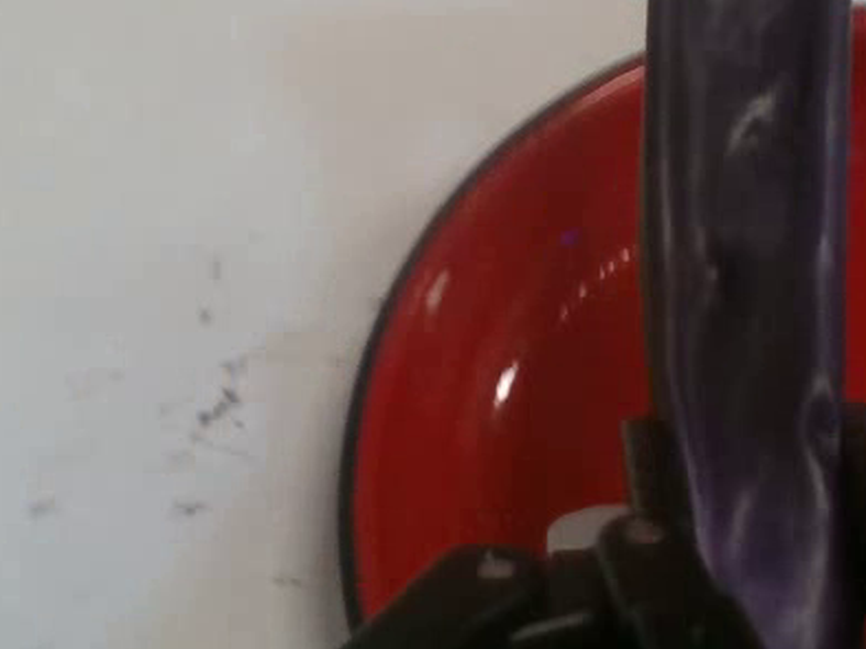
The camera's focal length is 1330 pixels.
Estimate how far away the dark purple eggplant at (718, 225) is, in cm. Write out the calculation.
Physical size ≈ 2.8 cm
Opposite edges: (642, 227), (842, 224)
Size in pixels = √((842 − 642)² + (227 − 224)²) = 200 px
Distance from the camera = focal length × physical size ÷ size in pixels = 1330 × 2.8 ÷ 200 = 18.6 cm
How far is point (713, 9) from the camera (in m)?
0.187
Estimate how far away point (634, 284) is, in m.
0.338
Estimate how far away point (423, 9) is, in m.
0.394
